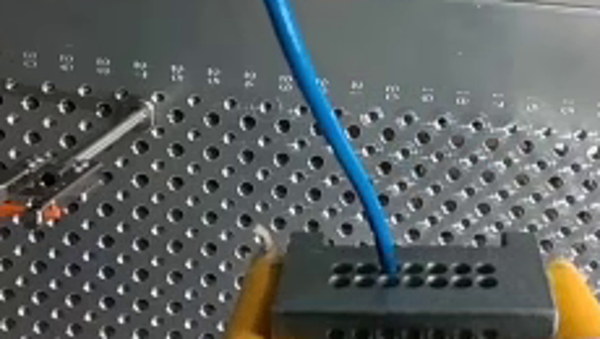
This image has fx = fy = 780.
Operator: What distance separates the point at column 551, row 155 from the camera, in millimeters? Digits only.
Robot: 438
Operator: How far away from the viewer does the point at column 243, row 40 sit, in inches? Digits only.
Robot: 17.3
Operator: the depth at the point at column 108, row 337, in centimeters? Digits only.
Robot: 50.5
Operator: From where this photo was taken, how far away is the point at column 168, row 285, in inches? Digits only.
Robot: 19.2
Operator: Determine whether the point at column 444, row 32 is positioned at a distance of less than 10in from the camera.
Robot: no
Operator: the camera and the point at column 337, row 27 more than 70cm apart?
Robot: no
